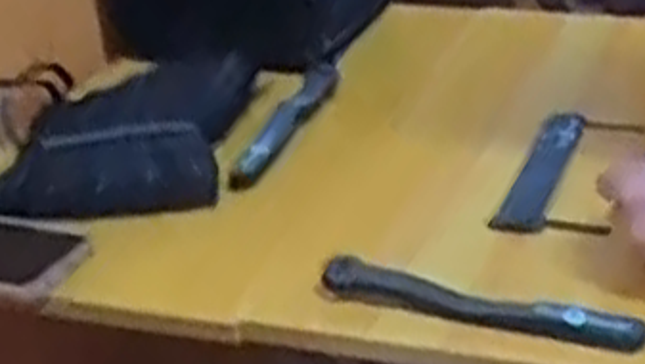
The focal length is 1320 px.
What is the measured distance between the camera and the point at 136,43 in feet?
3.959

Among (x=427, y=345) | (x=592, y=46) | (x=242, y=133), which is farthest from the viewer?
(x=592, y=46)

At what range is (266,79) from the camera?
3.754ft

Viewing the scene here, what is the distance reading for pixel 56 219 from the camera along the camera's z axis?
3.031 ft

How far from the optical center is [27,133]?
3.482 ft

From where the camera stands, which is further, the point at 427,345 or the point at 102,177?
the point at 102,177

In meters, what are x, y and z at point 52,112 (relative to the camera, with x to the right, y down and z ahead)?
(-0.221, -0.057, 1.088)

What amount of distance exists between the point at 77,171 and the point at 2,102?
6.23 inches

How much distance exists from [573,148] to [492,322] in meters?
0.249

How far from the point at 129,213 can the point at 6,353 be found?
0.162 m

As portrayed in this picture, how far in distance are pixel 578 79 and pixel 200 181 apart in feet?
1.649

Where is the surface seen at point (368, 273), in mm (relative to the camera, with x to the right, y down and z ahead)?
(28, 55, 801)

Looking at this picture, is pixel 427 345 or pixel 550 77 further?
pixel 550 77

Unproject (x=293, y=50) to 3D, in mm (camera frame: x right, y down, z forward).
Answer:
(-25, -114, 1150)

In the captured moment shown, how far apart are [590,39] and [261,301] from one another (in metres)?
0.571

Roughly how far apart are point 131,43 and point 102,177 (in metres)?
0.305

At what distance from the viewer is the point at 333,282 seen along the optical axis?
2.640 ft

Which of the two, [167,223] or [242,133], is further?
[242,133]

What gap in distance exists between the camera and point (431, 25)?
1.323 m

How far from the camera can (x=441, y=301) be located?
788mm

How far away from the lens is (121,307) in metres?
0.819

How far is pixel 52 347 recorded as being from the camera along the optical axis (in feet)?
3.259

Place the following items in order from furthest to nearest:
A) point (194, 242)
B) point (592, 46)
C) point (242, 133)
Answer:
point (592, 46)
point (242, 133)
point (194, 242)
